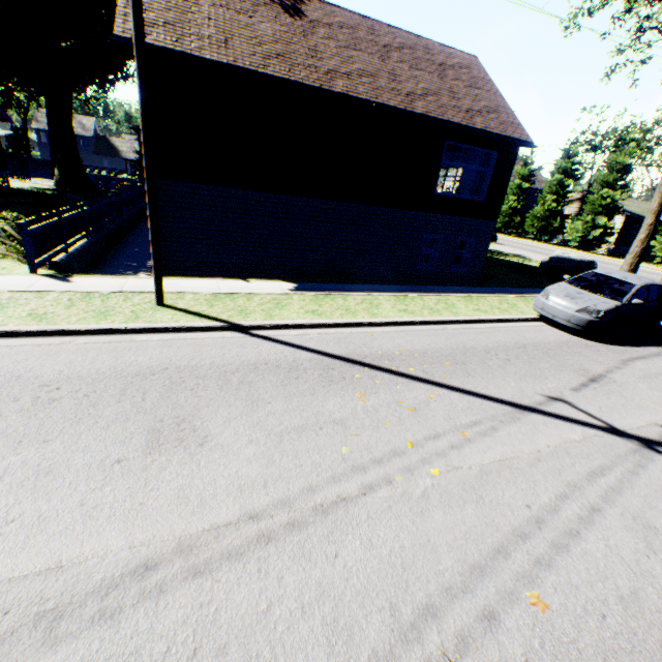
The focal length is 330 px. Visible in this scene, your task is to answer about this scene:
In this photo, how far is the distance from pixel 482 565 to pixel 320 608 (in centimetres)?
151

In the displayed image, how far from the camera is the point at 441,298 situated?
10.9 metres

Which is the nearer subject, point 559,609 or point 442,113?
point 559,609

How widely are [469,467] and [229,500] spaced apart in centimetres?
283

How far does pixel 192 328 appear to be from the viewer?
259 inches

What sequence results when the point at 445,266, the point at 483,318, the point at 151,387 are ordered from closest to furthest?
the point at 151,387, the point at 483,318, the point at 445,266

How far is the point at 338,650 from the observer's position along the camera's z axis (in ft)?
7.52

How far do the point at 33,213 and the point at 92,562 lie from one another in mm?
19882

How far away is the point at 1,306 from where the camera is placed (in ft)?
20.6

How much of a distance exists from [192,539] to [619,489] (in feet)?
15.9

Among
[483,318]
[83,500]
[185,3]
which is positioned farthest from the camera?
[185,3]

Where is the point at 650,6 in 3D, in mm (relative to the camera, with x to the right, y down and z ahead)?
(18859, -19165, 19562)

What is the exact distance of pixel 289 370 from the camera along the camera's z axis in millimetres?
5660

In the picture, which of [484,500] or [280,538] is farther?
[484,500]

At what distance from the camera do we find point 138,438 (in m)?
3.84

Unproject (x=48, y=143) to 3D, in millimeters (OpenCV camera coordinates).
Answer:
(-63407, -42078, 74188)

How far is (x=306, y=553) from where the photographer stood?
287 cm

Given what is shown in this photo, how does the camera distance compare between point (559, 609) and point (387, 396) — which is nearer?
point (559, 609)

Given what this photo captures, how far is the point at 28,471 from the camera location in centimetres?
326

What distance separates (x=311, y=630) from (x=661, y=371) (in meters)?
9.58

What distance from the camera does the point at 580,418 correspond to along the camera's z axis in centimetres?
542

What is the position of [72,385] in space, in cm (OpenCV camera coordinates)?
(-357, 75, 457)

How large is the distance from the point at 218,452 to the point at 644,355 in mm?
10676
